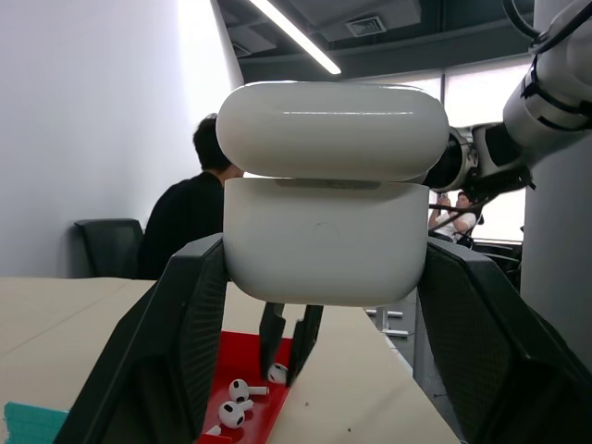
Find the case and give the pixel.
(325, 199)
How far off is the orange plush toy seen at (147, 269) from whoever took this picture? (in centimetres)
orange plush toy not visible
